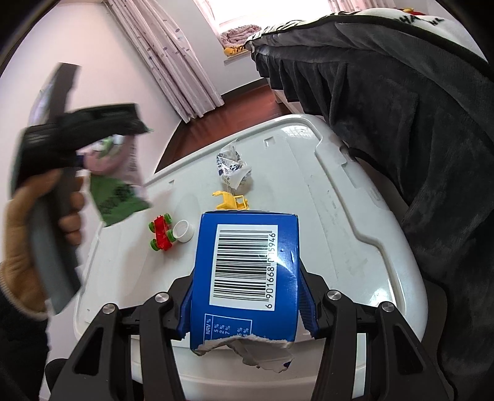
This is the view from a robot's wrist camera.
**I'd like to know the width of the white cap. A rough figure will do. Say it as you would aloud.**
Three centimetres

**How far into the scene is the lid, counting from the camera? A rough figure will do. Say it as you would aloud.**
Eighteen centimetres

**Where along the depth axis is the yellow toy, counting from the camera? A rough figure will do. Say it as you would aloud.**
Twenty-three centimetres

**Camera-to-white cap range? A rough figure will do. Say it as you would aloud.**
Twenty-seven centimetres

